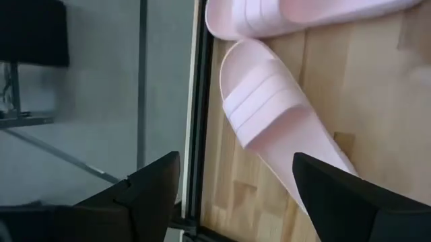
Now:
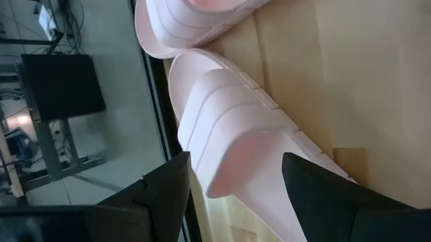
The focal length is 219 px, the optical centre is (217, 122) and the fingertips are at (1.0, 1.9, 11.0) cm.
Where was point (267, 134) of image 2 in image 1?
[301, 111]
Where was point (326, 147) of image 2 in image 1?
[330, 130]
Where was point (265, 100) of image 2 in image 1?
[301, 91]
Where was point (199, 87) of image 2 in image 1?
[261, 69]
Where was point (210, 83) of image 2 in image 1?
[270, 68]
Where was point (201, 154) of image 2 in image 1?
[247, 119]
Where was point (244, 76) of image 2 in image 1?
[288, 71]
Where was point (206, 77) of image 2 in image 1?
[268, 63]
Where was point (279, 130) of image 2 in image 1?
[310, 110]
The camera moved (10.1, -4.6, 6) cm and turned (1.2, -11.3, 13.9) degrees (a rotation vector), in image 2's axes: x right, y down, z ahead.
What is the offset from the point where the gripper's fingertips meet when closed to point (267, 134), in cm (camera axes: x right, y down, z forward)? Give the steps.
Same point in image 1: (301, 111)
Lens distortion: small
With the camera's turn undone = (301, 111) rotated by (-1.2, 11.3, -13.9) degrees = (349, 87)
Parallax in x = 349 - 267 = 82 px
Pixels from centre = 349 - 217 = 132 px
Depth = (focal length · move right - pixels from centre · move ahead) / parallax = (219 · 10.1 - 132 · 6) / 82 = (2211.9 - 792) / 82 = 1419.9 / 82 = 17.3 cm
Right of the camera = (x - centre x) · depth / focal length = (267 - 217) · 17.3 / 219 = 3.9 cm
Down from the camera = (y - centre y) · depth / focal length = (134 - 122) · 17.3 / 219 = 0.9 cm
From the fingertips = (right, down, depth) - fingertips = (3.9, 0.9, 17.3) - (1.0, 1.9, 11.0) = (2.9, -1.0, 6.3) cm
Between the fingers? no
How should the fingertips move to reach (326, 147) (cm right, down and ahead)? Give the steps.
Same point in image 1: (330, 130)
Lens distortion: small
With the camera's turn undone = (330, 130) rotated by (-1.2, 11.3, -13.9) degrees = (390, 99)
Parallax in x = 390 - 326 = 64 px
Pixels from centre = 390 - 217 = 173 px
Depth = (focal length · move right - pixels from centre · move ahead) / parallax = (219 · 10.1 - 173 · 6) / 64 = (2211.9 - 1038) / 64 = 1173.9 / 64 = 18.3 cm
Right of the camera = (x - centre x) · depth / focal length = (326 - 217) · 18.3 / 219 = 9.1 cm
Down from the camera = (y - centre y) · depth / focal length = (147 - 122) · 18.3 / 219 = 2.1 cm
From the fingertips = (right, down, depth) - fingertips = (9.1, 2.1, 18.3) - (1.0, 1.9, 11.0) = (8.1, 0.2, 7.3) cm
Between the fingers? no
